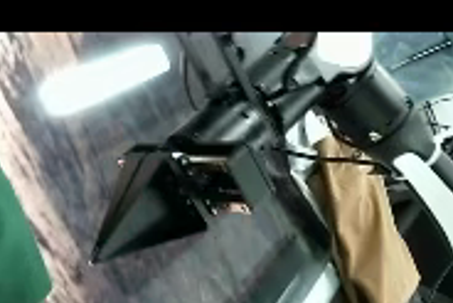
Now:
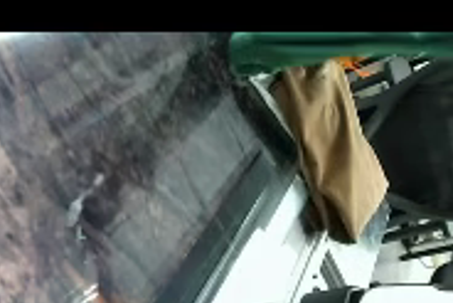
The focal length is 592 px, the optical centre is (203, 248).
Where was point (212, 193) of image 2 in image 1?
[246, 274]
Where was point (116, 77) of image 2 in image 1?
hidden
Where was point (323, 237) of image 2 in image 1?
out of view
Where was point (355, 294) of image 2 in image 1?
out of view
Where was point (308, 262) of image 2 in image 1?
out of view
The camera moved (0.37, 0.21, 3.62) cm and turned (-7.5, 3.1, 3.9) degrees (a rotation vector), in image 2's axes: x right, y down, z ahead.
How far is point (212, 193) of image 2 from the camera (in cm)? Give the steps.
Match in image 1: (246, 274)
Lens distortion: small
Without the rotation = (246, 274) rotated by (7.5, -3.1, -3.9) degrees = (213, 195)
Disparity in y = 195 − 193 = 2 px, too small to triangulate
Depth ≈ 71.3 cm
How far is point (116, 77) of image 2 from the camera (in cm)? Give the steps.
Match in image 1: hidden, so can't triangulate
Depth ≈ 60.7 cm
